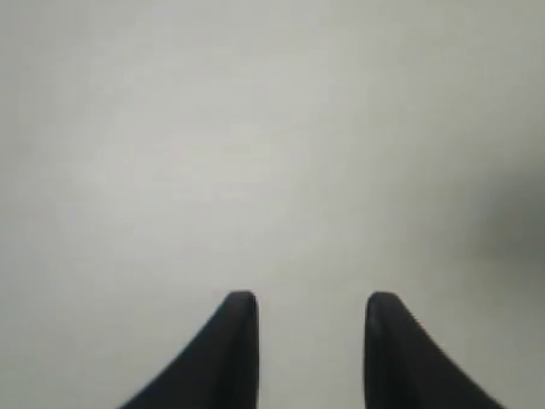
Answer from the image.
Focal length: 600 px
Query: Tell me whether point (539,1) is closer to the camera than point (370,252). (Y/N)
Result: Y.
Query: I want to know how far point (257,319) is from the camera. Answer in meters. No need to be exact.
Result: 0.11 meters.
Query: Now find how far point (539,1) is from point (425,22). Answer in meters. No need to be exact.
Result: 0.03 meters.
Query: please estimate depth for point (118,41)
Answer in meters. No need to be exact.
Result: 0.20 meters.
